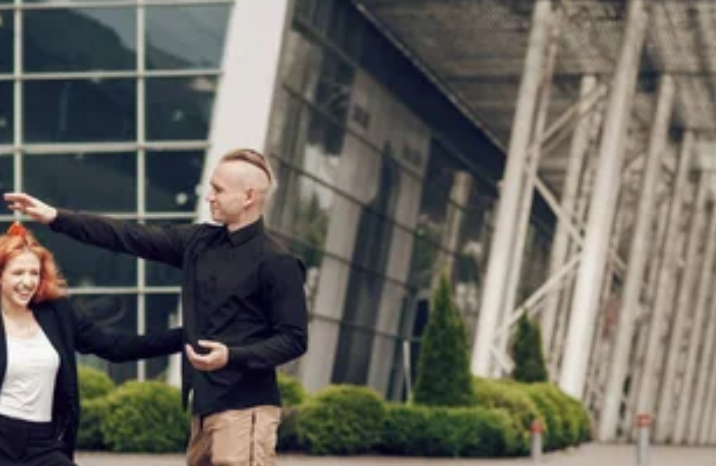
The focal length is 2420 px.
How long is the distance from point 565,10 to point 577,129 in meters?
5.40

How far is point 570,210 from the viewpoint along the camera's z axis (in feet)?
138

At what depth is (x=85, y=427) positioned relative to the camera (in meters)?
31.8

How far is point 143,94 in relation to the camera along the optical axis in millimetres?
34949

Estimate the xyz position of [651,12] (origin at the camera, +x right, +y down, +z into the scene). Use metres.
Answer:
(4.64, -3.48, 38.26)

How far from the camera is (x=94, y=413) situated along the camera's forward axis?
31897 mm

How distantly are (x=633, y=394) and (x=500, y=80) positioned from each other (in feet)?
43.3

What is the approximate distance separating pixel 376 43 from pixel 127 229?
30669 millimetres

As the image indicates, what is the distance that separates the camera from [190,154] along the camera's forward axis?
34651mm

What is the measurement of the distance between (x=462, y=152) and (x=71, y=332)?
39953 mm

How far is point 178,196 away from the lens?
34.7 meters

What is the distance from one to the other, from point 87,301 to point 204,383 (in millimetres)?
25616

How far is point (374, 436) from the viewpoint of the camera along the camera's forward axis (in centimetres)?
3202

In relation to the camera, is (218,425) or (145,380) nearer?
(218,425)

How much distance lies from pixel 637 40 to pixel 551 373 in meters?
9.55

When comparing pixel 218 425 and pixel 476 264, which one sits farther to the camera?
pixel 476 264

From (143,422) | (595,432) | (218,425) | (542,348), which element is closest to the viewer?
(218,425)

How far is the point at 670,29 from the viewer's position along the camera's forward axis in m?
39.8

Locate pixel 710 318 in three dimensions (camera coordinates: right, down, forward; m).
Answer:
(11.47, 2.77, 78.72)

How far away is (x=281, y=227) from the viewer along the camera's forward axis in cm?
3632

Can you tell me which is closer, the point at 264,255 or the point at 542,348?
the point at 264,255

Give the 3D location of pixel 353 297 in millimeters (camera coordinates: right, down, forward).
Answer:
(-81, 1111, 41893)

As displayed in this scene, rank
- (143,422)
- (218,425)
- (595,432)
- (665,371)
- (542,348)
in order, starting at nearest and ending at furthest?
1. (218,425)
2. (143,422)
3. (542,348)
4. (595,432)
5. (665,371)
